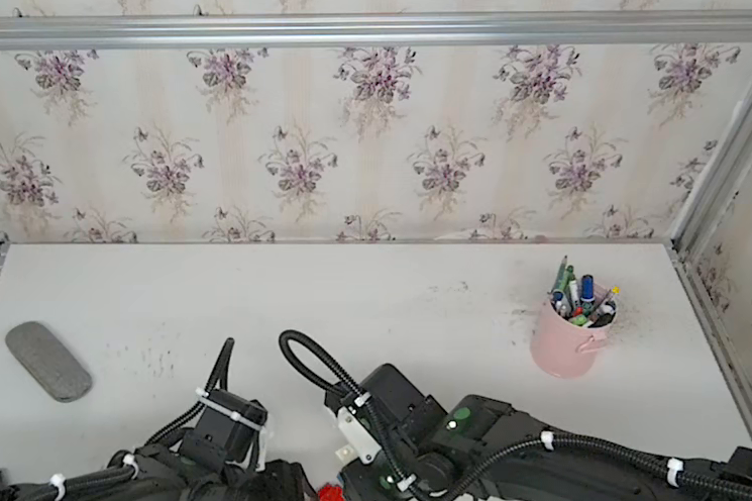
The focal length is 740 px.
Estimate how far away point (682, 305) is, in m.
1.15
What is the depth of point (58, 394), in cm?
100.6
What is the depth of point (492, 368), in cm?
107.9
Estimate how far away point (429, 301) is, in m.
1.15
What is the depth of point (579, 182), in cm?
119.2
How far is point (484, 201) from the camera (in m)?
1.20
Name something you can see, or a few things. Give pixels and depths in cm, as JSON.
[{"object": "pink pen cup", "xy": [569, 331], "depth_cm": 98.1}, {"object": "grey oval eraser", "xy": [30, 341], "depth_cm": 104.9}]
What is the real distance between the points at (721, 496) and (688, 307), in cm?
73.4
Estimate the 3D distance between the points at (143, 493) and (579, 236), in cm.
93.1
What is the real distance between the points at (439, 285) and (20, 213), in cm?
68.8
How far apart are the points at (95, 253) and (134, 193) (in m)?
0.14
